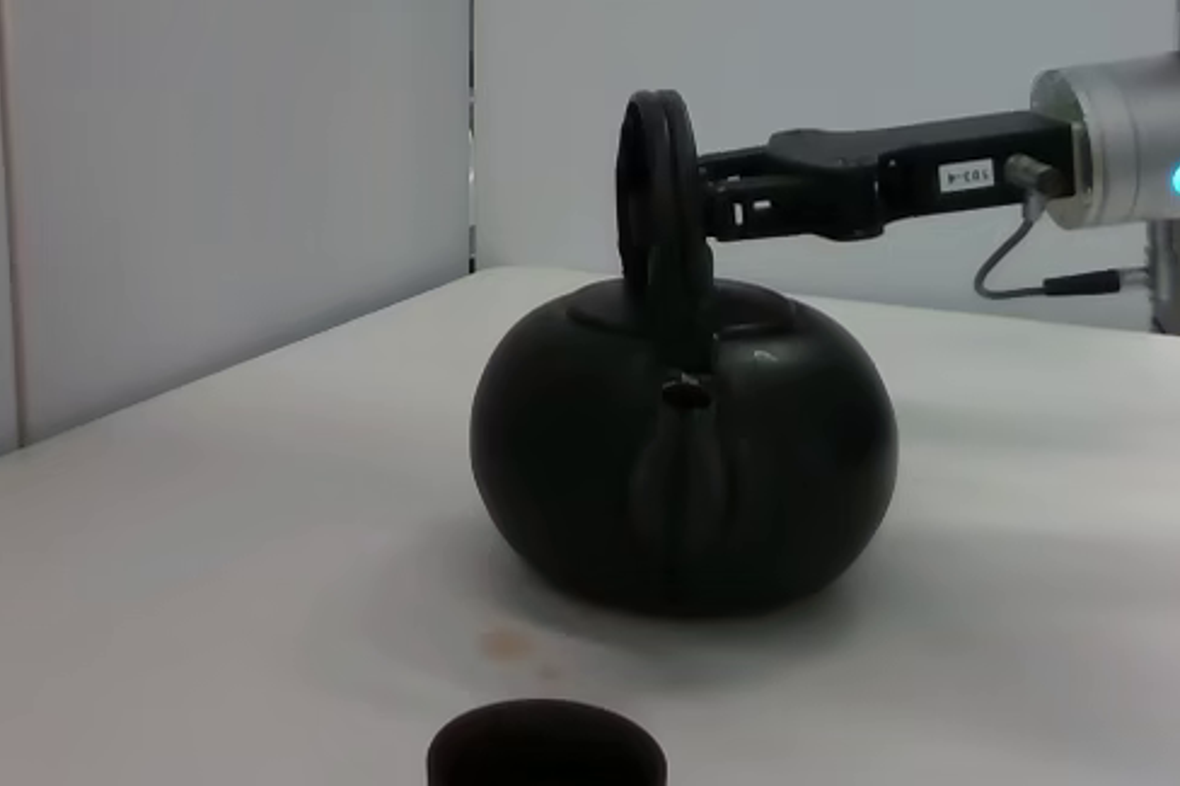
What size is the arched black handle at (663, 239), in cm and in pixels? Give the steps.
Real span: about 8.6 cm
Edges: (642, 92), (682, 367)
Apparent span = sqrt((682 - 642)^2 + (367 - 92)^2) = 278 px
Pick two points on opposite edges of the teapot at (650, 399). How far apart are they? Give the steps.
Real span: about 11.8 cm
Edges: (491, 516), (790, 298)
Apparent span = sqrt((790 - 491)^2 + (516 - 298)^2) = 370 px
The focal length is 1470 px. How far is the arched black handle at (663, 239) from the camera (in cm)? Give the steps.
Depth = focal length * real span / apparent span = 1470 * 8.6 / 278 = 45.5 cm
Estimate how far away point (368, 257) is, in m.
0.840
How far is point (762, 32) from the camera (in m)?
0.849
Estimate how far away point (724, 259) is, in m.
0.889
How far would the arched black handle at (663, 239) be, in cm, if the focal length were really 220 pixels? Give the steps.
Depth = focal length * real span / apparent span = 220 * 8.6 / 278 = 6.8 cm
